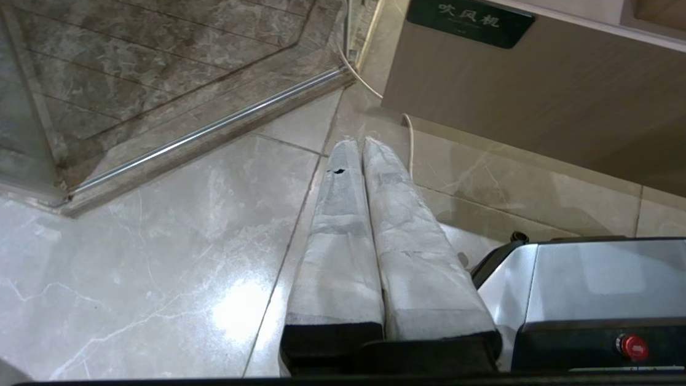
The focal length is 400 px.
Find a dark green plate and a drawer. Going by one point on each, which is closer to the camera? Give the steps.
Dark green plate: pixel (469, 16), depth ≈ 31.7 cm
Drawer: pixel (546, 91), depth ≈ 38.0 cm
Compare the depths: 31.7 < 38.0
Closer to the camera: dark green plate
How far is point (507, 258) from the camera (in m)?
0.447
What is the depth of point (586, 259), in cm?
44.9
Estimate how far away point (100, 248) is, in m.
0.667
